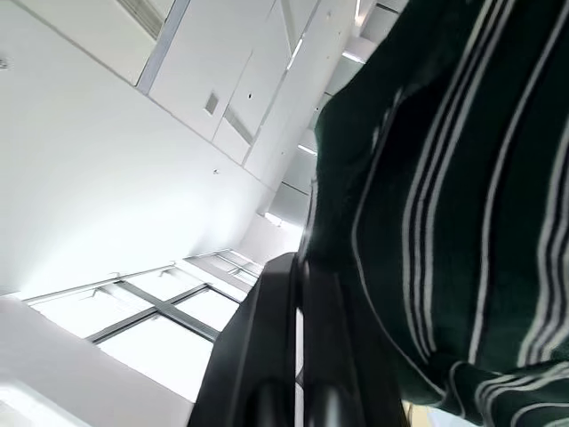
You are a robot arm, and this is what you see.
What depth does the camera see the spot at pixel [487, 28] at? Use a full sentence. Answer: In this image, the depth of the spot at pixel [487, 28] is roughly 10.3cm.
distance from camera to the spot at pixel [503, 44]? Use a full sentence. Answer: The distance between the lens and the spot at pixel [503, 44] is 10.3cm.
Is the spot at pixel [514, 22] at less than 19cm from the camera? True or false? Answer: true
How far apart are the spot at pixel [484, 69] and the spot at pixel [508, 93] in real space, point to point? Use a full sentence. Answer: The real-world distance between the spot at pixel [484, 69] and the spot at pixel [508, 93] is approximately 1.4cm.
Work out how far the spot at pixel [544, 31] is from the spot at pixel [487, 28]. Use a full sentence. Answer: The straight-line distance between the spot at pixel [544, 31] and the spot at pixel [487, 28] is 2.1cm.
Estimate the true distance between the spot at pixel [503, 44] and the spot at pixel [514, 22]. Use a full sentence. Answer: A string stretched from the spot at pixel [503, 44] to the spot at pixel [514, 22] would measure 0.9cm.
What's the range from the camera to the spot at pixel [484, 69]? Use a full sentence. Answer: The spot at pixel [484, 69] appears at a camera distance of 10.6cm.
